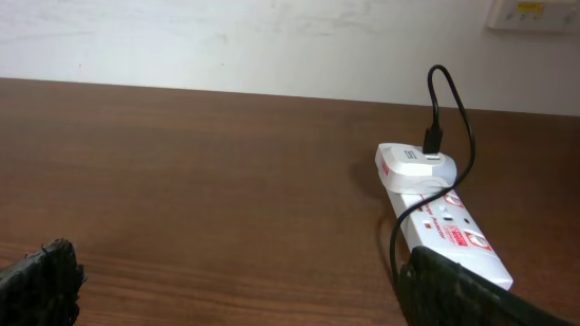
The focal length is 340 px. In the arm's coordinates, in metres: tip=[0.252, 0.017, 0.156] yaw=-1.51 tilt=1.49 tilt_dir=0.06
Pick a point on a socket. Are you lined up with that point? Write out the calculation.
Socket: pixel (448, 230)
Spot straight below the gripper: below the picture
Offset right in the picture ≈ 0.186 m
Offset up in the picture ≈ 0.160 m
Picture right, in the arm's axes = (cos(yaw), sin(yaw)) = (cos(-1.51), sin(-1.51)) = (0.061, -0.998)
Picture up, in the arm's axes = (-sin(yaw), cos(yaw)) = (0.998, 0.061)
Move = offset right · picture right + offset up · picture up = 0.186 · (0.061, -0.998) + 0.160 · (0.998, 0.061) = (0.171, -0.176) m
Target = tip + move = (0.252, 0.017) + (0.171, -0.176) = (0.423, -0.159) m
Length of the move = √(0.171² + (-0.176)²) = 0.245 m
Lined up (within 0.02 m)? 0.245 ≥ 0.02, so no
